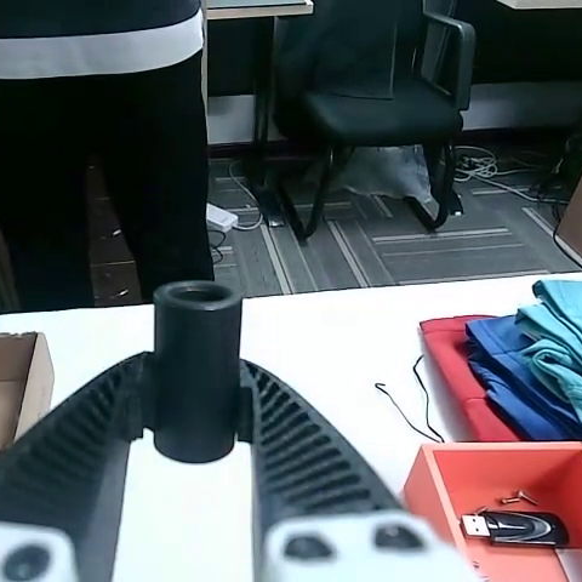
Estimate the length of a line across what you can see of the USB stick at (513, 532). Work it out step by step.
Real size ≈ 1.9 cm
Opposite edges: (513, 544), (515, 512)
Apparent size = √((515 - 513)² + (544 - 512)²) = 32 px
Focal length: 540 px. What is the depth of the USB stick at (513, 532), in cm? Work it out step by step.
Depth = focal length × real size / apparent size = 540 × 1.9 / 32 = 32.1 cm
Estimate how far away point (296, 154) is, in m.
1.928
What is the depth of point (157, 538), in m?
0.341
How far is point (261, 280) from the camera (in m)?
1.539
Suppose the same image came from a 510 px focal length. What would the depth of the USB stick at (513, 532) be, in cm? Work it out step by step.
Depth = focal length × real size / apparent size = 510 × 1.9 / 32 = 30.3 cm
